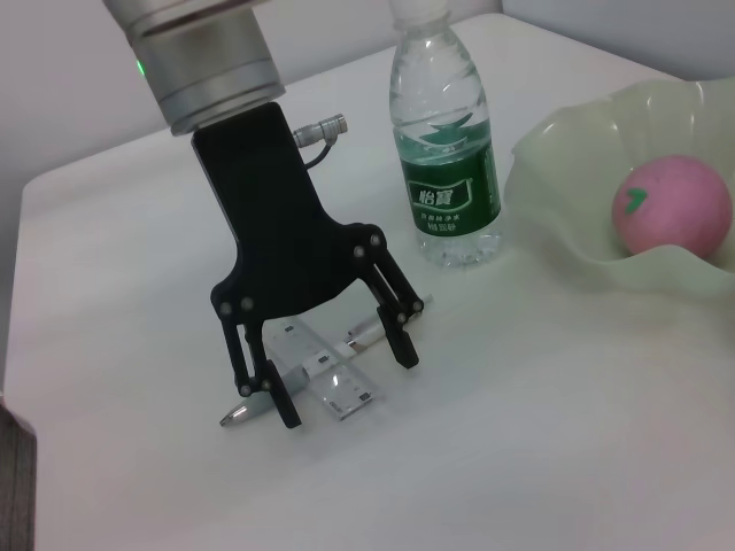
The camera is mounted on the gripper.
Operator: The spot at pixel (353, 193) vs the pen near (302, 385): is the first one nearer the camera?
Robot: nope
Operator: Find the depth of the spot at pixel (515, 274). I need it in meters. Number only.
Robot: 0.448
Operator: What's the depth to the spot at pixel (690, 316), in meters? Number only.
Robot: 0.385
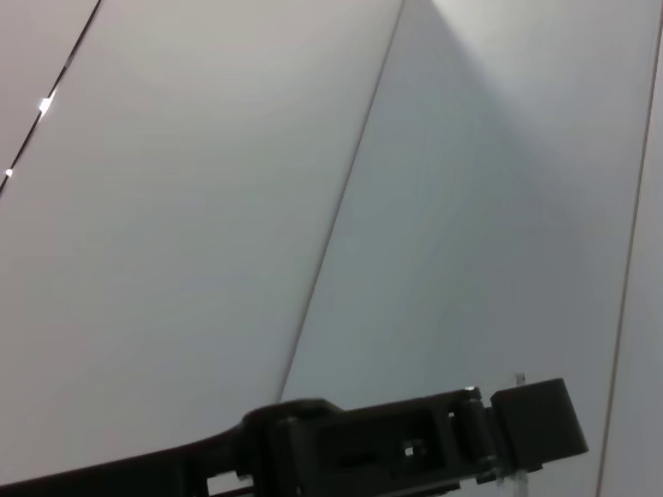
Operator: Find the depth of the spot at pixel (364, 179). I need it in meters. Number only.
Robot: 0.924
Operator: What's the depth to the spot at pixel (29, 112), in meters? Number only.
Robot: 0.728
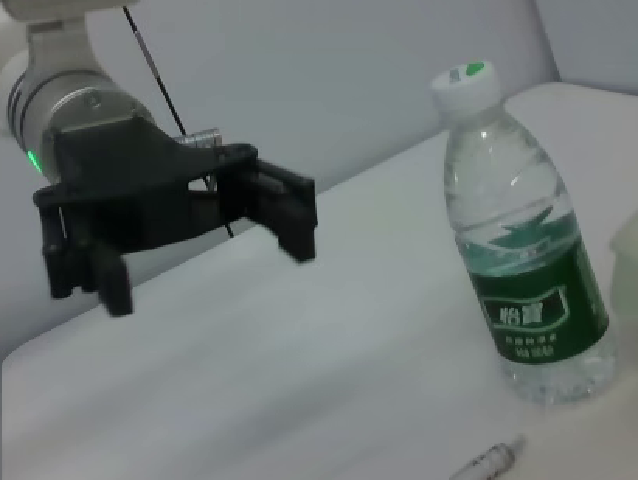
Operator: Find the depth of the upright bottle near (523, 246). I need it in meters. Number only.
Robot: 0.453
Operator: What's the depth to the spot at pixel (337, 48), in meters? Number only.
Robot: 0.877
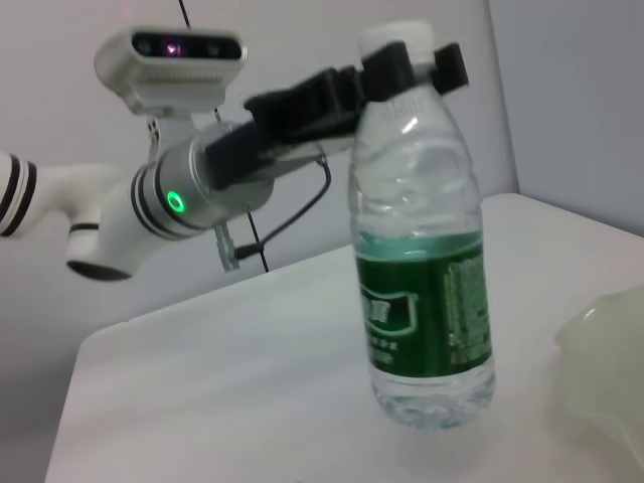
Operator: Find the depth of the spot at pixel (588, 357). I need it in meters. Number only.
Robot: 0.394
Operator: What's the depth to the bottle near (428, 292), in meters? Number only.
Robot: 0.279
